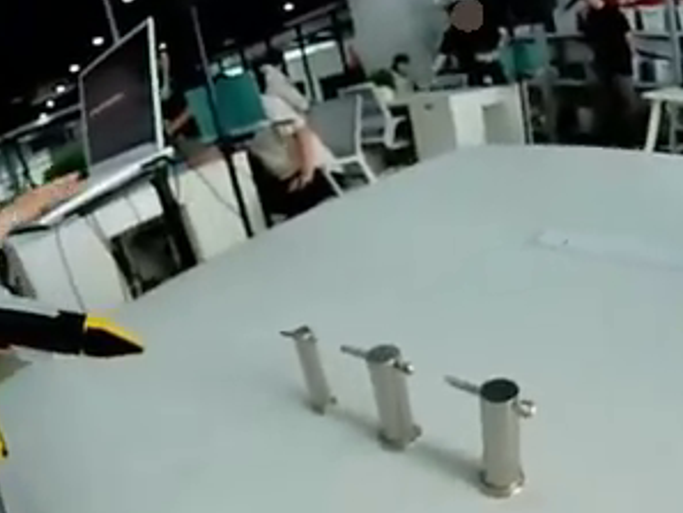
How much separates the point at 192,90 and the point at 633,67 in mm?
4183

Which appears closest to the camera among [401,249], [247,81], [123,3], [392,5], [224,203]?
[401,249]

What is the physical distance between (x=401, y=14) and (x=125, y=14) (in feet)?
10.162

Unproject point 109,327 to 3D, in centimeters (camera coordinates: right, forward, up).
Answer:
(-16.6, 32.1, -4.6)

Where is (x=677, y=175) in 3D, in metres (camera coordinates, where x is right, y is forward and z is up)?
(0.581, 0.707, 0.168)

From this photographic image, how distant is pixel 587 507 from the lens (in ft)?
0.661

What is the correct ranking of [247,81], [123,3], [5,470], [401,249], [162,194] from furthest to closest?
[123,3]
[247,81]
[162,194]
[401,249]
[5,470]

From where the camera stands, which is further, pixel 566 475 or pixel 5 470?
pixel 5 470

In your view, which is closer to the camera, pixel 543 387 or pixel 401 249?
pixel 543 387

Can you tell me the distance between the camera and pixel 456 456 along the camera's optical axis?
0.857ft

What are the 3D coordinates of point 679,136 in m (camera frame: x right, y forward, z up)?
(2.870, 3.415, 1.168)

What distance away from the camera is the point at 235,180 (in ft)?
6.704

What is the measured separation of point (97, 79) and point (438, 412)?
959 mm

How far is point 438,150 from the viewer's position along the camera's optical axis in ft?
11.773

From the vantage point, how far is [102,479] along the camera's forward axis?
30.3cm

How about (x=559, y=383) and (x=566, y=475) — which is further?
(x=559, y=383)

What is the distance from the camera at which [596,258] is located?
0.466 meters

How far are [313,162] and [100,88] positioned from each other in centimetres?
144.0

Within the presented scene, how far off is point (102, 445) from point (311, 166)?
200.0 cm

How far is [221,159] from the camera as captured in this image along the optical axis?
2231mm

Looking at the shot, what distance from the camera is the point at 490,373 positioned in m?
0.328

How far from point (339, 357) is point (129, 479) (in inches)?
7.59

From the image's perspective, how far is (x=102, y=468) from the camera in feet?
1.038
